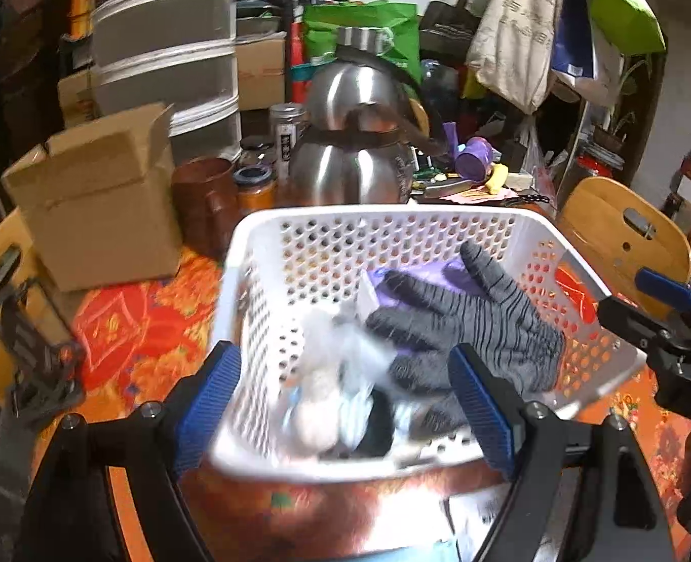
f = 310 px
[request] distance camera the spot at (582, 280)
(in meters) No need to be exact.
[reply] 0.22 m.
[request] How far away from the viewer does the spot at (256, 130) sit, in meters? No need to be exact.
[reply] 0.80 m.
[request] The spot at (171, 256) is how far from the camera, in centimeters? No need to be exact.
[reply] 35 cm.
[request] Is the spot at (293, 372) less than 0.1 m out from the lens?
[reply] Nope.
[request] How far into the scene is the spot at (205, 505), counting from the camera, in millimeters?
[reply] 184 mm.
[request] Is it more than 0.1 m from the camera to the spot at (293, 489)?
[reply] Yep.
